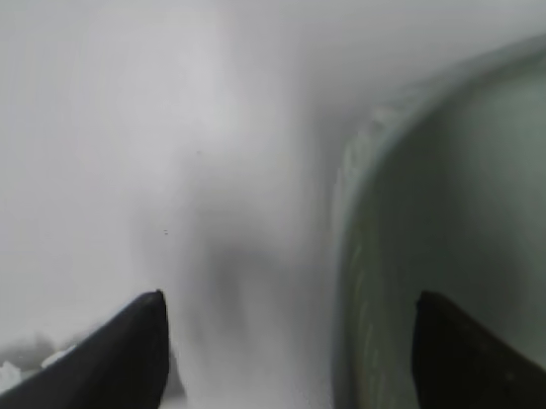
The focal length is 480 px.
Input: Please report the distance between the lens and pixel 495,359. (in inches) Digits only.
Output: 3.4
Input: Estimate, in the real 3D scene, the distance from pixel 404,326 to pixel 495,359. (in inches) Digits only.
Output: 3.4
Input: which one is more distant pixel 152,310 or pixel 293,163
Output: pixel 293,163
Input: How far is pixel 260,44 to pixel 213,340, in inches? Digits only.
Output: 4.1
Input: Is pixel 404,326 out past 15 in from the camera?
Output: no
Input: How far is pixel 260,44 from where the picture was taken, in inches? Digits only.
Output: 6.1
